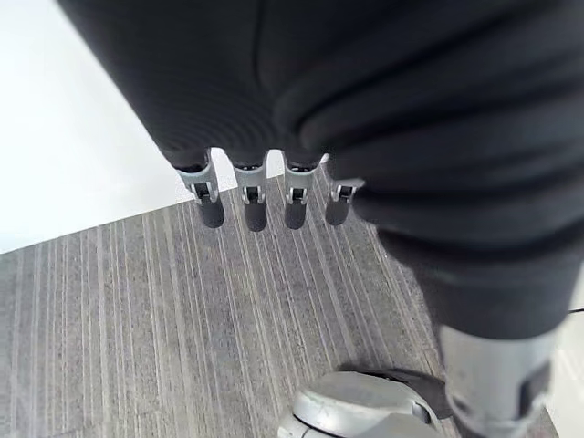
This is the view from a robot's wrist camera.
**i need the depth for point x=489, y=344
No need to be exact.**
7 cm

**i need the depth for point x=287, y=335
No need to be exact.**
51 cm

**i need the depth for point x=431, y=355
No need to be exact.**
49 cm

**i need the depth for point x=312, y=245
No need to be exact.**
57 cm

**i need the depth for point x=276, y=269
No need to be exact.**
56 cm

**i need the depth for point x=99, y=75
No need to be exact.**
35 cm

